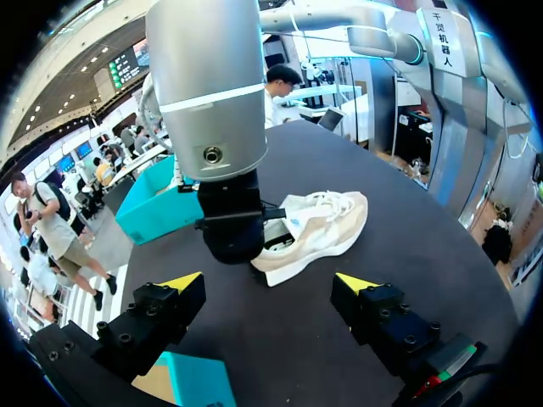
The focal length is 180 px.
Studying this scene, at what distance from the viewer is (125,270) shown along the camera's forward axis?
4.887ft

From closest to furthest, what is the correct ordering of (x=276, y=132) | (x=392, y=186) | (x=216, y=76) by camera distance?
(x=216, y=76), (x=392, y=186), (x=276, y=132)

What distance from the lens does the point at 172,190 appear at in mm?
444

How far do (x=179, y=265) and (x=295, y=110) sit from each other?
4.215m

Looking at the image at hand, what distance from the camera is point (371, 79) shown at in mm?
1295

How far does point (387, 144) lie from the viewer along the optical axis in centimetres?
178.1

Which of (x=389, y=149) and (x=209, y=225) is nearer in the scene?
(x=209, y=225)

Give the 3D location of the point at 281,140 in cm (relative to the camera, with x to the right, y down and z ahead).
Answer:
(5.8, -33.9, 85.5)

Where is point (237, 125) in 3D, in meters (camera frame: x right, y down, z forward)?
(-0.025, -0.062, 0.125)

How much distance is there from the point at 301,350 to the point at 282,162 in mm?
612

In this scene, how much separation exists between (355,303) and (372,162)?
61.3 cm

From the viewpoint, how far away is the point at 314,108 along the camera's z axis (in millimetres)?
2858

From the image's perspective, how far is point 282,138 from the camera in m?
0.865

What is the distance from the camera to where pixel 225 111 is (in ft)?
0.368

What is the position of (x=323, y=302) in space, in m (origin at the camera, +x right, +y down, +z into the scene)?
(0.097, 0.169, 0.279)

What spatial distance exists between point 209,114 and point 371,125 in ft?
7.239

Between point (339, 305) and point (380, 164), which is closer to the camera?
point (339, 305)

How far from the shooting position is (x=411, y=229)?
0.325 meters

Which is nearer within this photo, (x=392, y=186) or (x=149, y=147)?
(x=392, y=186)

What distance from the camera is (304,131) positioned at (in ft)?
2.891

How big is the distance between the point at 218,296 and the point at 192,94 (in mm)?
359

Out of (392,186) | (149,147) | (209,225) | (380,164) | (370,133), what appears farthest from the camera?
(149,147)

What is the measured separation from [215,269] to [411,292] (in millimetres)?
424
